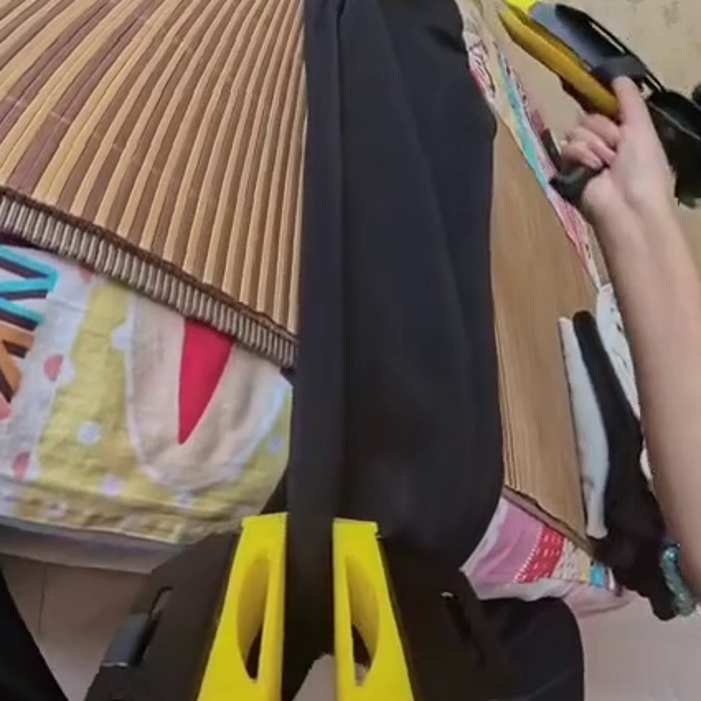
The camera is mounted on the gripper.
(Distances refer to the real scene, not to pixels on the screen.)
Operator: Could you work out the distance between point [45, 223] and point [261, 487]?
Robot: About 144 mm apart.
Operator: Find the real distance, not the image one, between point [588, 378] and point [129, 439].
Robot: Somewhere around 705 mm.
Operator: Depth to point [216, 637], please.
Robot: Approximately 71 mm.
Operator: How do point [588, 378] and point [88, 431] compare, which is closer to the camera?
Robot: Point [88, 431].
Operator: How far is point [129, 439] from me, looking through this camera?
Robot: Around 165 mm.
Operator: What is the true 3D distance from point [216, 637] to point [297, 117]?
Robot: Around 303 mm, point to point.
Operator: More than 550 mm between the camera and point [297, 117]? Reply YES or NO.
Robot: NO
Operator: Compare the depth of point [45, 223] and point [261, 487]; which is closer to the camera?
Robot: Point [45, 223] is closer.
